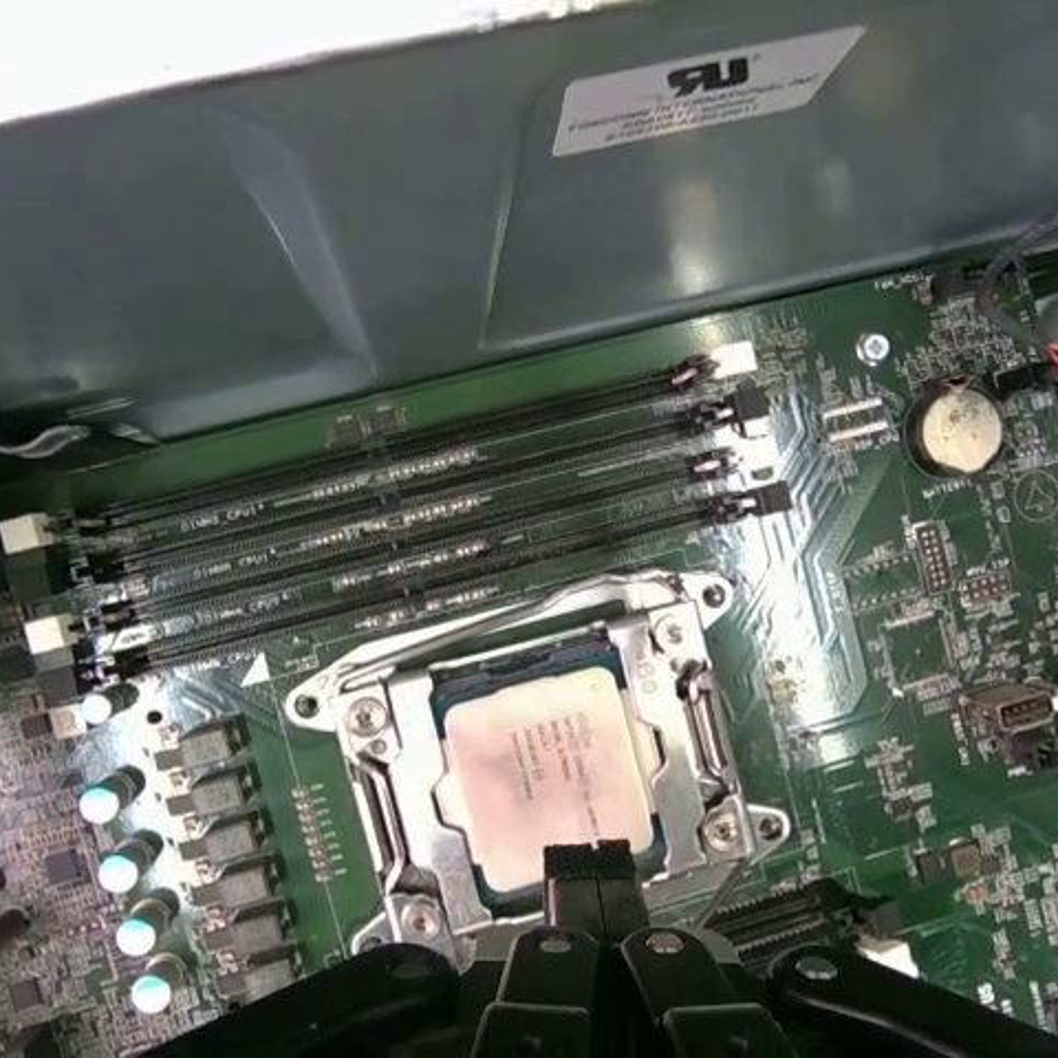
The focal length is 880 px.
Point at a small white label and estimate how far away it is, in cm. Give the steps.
Position in the image: (743, 82)
Edge pixels: (560, 120), (838, 62)
Size in the image = sqrt((838 - 560)^2 + (120 - 62)^2) = 284 px
Physical size ≈ 3.0 cm
Depth = focal length * physical size / size in the image = 880 * 3.0 / 284 = 9.3 cm
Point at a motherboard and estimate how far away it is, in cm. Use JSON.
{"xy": [219, 715], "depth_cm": 18.9}
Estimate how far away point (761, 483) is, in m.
0.191
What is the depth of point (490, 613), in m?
0.194
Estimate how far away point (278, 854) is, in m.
0.191
